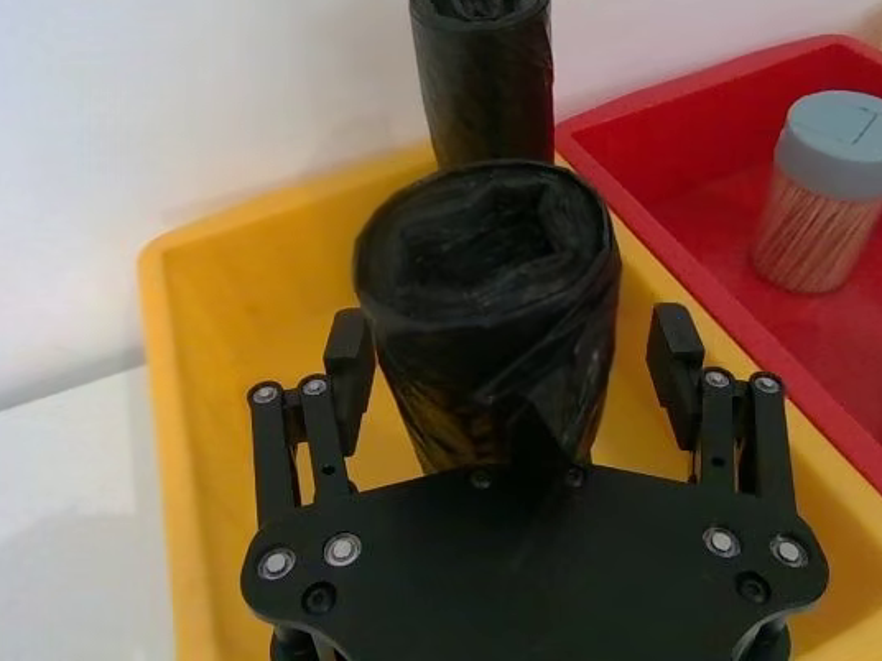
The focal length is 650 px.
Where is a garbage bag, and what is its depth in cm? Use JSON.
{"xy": [489, 314], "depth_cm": 10.9}
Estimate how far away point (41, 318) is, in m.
0.275
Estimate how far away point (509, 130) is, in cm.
20.2
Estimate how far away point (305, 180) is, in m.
0.286
